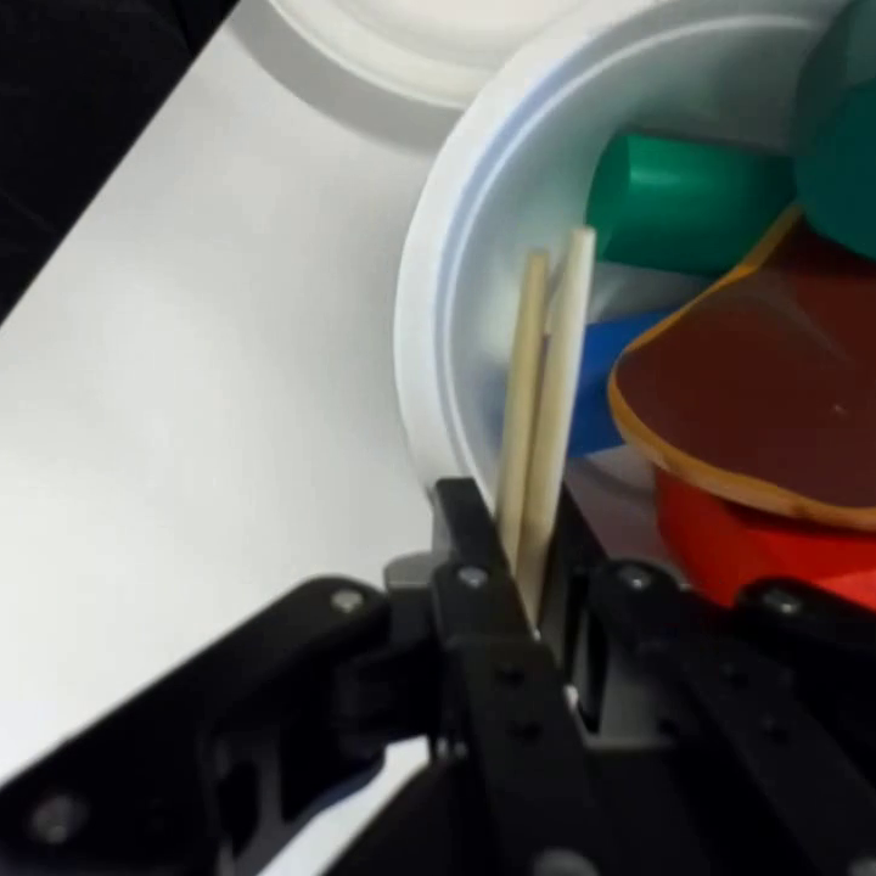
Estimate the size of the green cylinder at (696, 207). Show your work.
Actual size ~ 4.0 cm
Opposite edges: (590, 193), (774, 218)
Size in pixels = sqrt((774 - 590)**2 + (218 - 193)**2) = 186 px
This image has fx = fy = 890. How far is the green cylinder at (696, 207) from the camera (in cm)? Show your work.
Distance from the camera = focal length * actual size / size in pixels = 890 * 4.0 / 186 = 19.1 cm
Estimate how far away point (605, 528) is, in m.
0.209
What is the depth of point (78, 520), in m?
0.237
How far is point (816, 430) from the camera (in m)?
0.163
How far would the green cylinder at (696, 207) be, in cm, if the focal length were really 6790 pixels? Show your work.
Distance from the camera = focal length * actual size / size in pixels = 6790 * 4.0 / 186 = 146.0 cm
